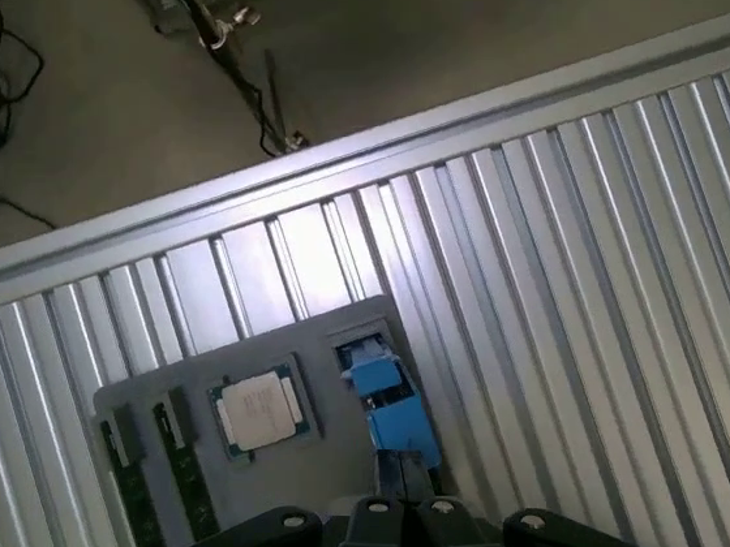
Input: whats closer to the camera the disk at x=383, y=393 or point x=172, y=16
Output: disk at x=383, y=393
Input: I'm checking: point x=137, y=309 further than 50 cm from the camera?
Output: No.
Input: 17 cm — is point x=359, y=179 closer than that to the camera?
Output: No.
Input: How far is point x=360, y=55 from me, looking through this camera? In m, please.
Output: 1.208
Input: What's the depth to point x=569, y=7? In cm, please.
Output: 122.4
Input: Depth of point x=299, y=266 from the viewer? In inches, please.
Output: 13.4
